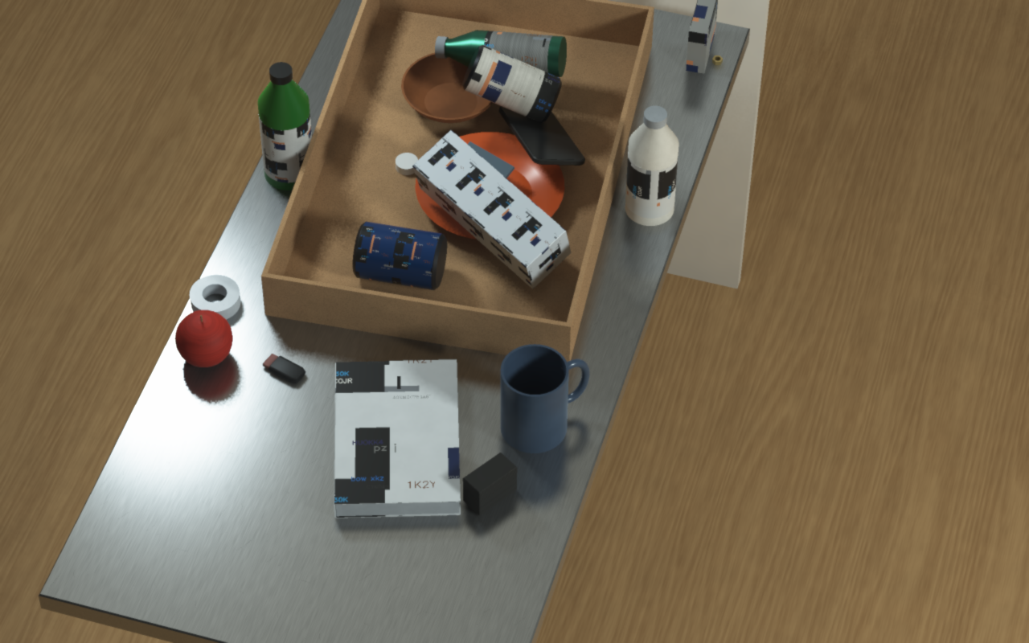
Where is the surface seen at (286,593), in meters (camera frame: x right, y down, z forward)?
(-0.269, 0.322, 3.171)

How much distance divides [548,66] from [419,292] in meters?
0.389

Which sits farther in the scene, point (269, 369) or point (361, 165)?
point (361, 165)

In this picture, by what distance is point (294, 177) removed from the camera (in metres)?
3.582

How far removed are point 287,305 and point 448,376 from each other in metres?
0.239

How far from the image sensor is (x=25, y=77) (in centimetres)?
463.3

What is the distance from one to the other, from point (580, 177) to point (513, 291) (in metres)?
0.224

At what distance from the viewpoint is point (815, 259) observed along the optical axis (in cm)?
436.7

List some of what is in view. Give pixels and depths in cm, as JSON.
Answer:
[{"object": "box", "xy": [701, 35], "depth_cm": 369.7}, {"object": "bottle", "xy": [284, 127], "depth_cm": 350.9}]

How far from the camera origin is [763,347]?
167.06 inches

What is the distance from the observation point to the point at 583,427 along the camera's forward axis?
10.948ft

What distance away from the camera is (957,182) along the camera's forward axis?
4.481m

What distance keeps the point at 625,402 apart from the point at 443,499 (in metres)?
0.980

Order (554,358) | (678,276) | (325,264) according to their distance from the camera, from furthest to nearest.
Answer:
(678,276) → (325,264) → (554,358)

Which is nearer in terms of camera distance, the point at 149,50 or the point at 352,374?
the point at 352,374

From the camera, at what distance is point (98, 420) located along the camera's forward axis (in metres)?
4.139

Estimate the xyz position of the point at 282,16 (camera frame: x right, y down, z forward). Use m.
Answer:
(-0.410, -0.539, 4.738)

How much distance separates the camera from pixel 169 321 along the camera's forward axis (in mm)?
4272
